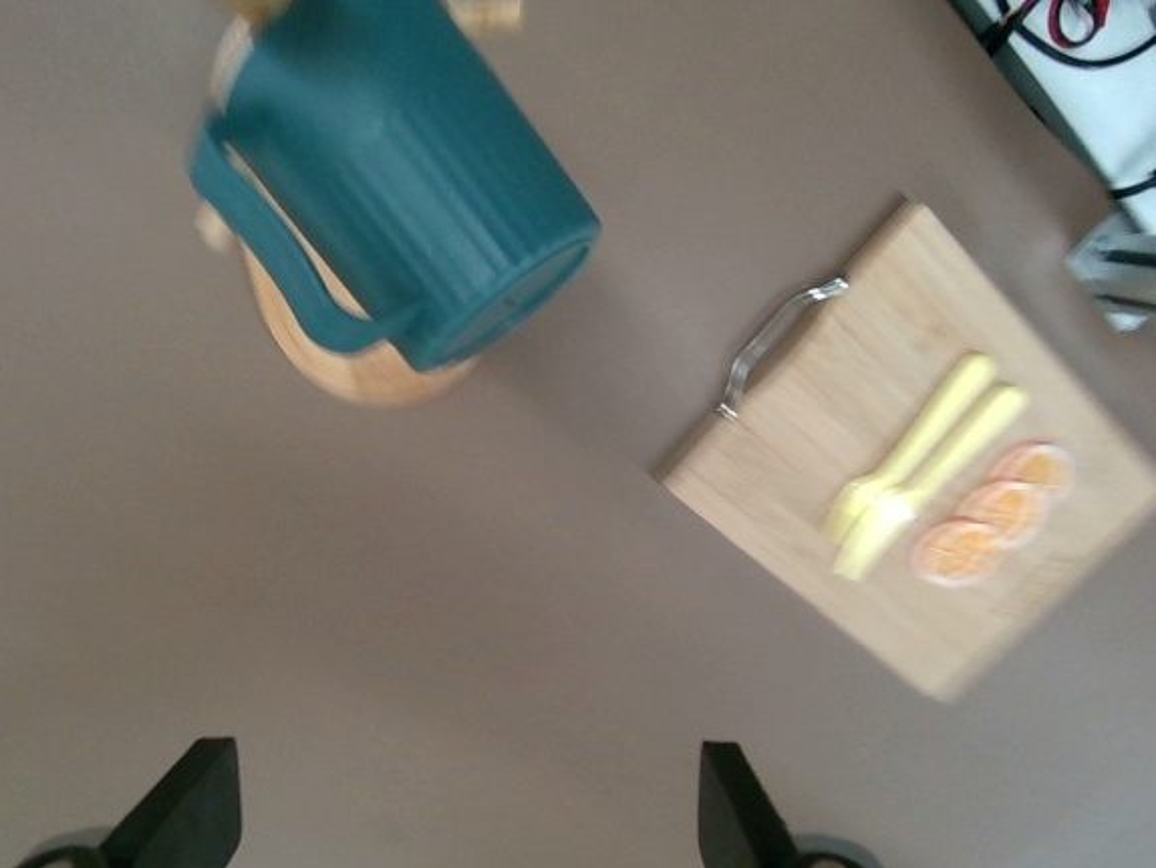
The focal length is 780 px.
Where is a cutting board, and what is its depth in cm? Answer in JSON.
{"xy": [764, 474], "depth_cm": 53.6}
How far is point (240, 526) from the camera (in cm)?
51.0
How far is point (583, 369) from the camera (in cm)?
50.4
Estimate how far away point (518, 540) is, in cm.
54.5
